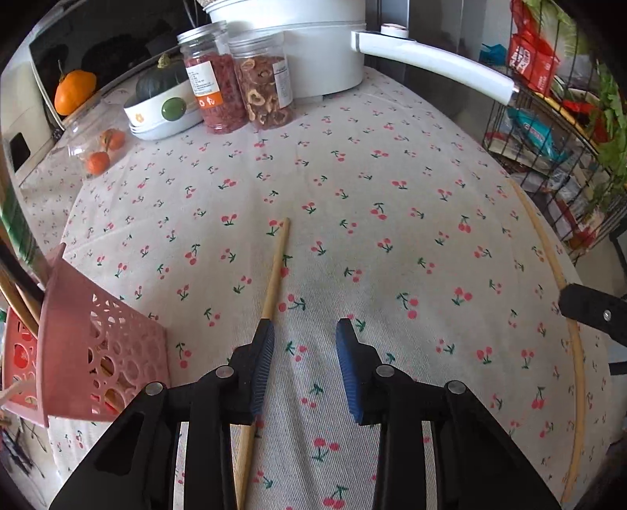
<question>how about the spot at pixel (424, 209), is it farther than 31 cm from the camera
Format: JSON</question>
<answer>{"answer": false}</answer>
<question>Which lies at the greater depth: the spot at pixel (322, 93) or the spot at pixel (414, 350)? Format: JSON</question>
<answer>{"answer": "spot at pixel (322, 93)"}</answer>
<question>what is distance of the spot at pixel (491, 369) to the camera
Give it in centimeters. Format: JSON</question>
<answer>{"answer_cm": 11.2}</answer>
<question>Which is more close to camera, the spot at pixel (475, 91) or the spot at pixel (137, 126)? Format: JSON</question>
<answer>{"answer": "spot at pixel (137, 126)"}</answer>
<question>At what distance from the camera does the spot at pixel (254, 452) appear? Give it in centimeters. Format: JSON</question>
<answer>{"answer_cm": 10.6}</answer>
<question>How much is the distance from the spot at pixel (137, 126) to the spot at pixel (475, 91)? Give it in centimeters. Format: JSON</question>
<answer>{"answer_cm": 151.2}</answer>
